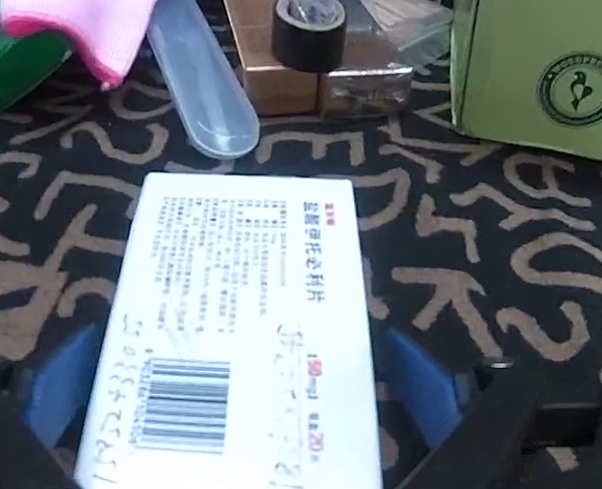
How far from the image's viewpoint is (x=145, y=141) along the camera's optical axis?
243 mm

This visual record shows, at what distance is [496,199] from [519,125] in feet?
0.120

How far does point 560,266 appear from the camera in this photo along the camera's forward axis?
206 millimetres

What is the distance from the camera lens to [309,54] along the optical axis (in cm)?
24.1

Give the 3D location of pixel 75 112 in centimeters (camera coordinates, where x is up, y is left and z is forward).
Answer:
(5.7, 9.9, 25.6)

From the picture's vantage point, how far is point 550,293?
19.7 cm

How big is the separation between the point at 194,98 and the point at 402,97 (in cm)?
8.8

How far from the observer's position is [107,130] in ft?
0.813

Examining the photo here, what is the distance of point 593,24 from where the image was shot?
203mm

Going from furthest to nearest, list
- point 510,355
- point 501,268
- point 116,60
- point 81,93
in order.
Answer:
1. point 81,93
2. point 116,60
3. point 501,268
4. point 510,355

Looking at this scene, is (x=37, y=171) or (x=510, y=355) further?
(x=37, y=171)

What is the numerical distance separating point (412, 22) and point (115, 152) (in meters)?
0.170

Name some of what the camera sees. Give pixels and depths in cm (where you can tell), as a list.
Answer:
- clear tube (205,82)
- black tape roll (309,28): 23.5 cm
- white medicine box (239,307)

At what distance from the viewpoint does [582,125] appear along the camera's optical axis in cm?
23.6

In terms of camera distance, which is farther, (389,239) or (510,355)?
(389,239)

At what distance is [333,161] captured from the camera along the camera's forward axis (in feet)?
0.793

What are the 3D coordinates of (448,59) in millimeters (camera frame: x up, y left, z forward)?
(95, -79, 311)
